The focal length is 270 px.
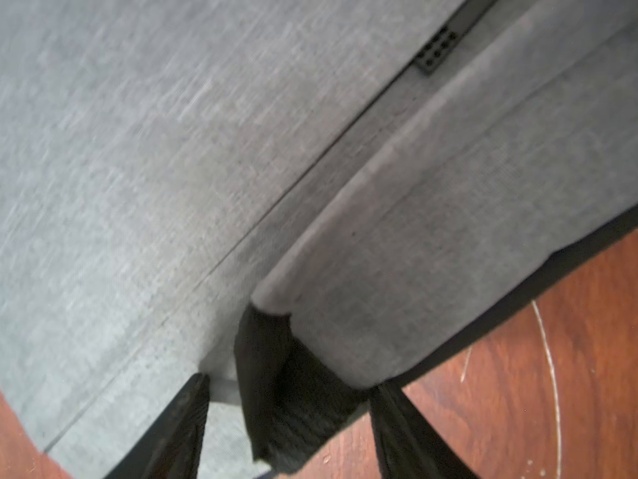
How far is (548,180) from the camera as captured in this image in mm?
87

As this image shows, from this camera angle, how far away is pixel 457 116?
0.262ft

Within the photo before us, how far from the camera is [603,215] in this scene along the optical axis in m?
0.09

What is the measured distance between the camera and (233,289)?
9.0 centimetres

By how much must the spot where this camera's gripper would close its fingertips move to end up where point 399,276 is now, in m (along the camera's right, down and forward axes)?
(0.036, -0.038, 0.000)

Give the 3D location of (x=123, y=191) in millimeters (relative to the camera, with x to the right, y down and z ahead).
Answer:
(-67, -15, 85)

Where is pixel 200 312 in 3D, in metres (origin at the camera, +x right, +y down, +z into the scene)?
(-0.041, 0.023, 0.089)

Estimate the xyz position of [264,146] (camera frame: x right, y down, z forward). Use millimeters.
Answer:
(-17, -27, 83)

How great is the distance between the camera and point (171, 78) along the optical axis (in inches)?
3.19

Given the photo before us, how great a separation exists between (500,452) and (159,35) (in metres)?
0.20

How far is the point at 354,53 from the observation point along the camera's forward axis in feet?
0.26

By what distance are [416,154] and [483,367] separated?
8.8cm

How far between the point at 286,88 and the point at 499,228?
79 millimetres

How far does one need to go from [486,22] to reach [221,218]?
0.09 meters

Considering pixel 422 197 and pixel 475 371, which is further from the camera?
pixel 475 371

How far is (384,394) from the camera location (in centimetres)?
8.5

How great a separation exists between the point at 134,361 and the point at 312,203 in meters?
0.08

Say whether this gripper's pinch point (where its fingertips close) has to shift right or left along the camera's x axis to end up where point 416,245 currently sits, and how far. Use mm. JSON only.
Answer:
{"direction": "right", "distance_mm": 40}

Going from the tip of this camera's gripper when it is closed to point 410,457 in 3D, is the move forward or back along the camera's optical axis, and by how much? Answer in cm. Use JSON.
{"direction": "back", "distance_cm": 2.5}

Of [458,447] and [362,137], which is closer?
[362,137]

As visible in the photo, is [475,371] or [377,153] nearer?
[377,153]

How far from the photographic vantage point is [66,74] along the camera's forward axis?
8.2cm

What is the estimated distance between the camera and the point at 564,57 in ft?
0.26

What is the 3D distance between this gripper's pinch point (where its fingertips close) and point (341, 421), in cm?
1.9

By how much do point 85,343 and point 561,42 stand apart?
17.3 cm
